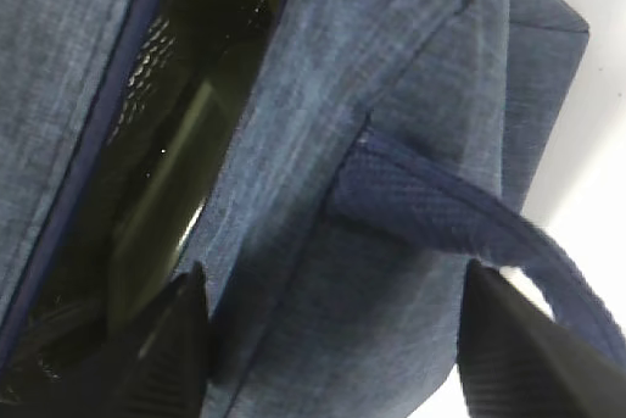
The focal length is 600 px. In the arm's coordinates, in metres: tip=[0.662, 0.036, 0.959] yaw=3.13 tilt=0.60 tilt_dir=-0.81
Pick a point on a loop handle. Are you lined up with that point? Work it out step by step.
Loop handle: at (469, 218)
Where the gripper would land if lowered straight down: (331, 310)
Error right in the image ≈ 0.029 m
Error up in the image ≈ 0.019 m
Image right, in the arm's axes = (cos(yaw), sin(yaw)) = (cos(3.13), sin(3.13)) = (-1.000, 0.012)
Image up, in the arm's axes = (-sin(yaw), cos(yaw)) = (-0.012, -1.000)
Move = error right · image right + error up · image up = 0.029 · (-1.000, 0.012) + 0.019 · (-0.012, -1.000) = (-0.029, -0.019) m
New position = tip + move = (0.662, 0.036) + (-0.029, -0.019) = (0.633, 0.017) m
Length of the move = √((-0.029)² + (-0.019)²) = 0.035 m
Lined up (within 0.02 m)? 0.035 ≥ 0.02, so no
